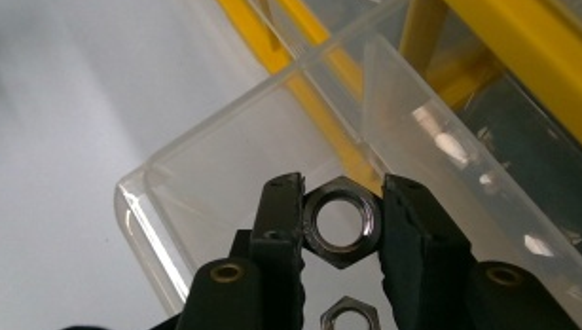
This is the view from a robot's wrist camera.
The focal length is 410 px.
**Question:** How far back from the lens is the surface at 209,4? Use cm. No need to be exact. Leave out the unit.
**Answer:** 37

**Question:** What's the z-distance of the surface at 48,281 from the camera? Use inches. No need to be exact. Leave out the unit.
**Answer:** 12

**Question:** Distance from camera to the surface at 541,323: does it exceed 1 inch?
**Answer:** yes

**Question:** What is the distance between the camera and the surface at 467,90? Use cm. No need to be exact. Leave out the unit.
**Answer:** 18

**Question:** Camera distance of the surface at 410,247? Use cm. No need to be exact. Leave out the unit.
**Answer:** 8

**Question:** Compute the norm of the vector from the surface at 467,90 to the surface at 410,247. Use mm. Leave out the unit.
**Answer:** 131

